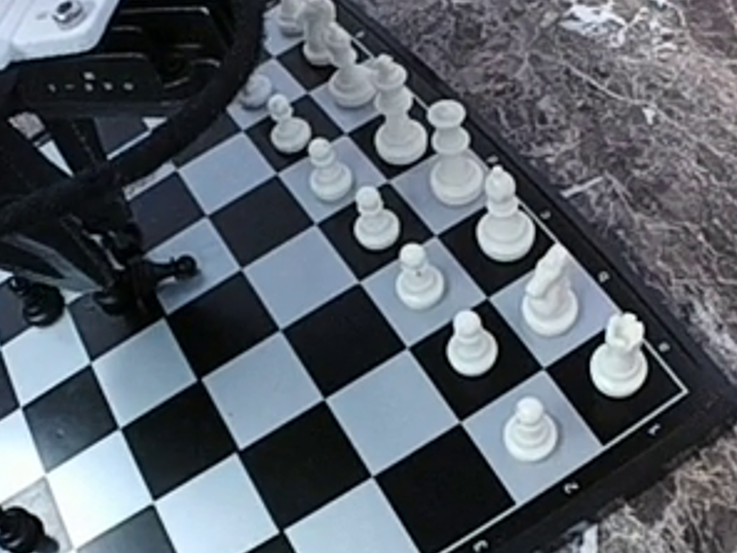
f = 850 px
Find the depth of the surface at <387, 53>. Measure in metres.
0.356 m.
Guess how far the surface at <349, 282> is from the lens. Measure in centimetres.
29.5 cm.
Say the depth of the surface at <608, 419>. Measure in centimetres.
25.1 cm.
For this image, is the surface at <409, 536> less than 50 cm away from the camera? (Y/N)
Y.
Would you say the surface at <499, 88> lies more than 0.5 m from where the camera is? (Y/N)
N.
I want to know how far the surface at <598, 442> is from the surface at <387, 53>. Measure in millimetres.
189 mm.
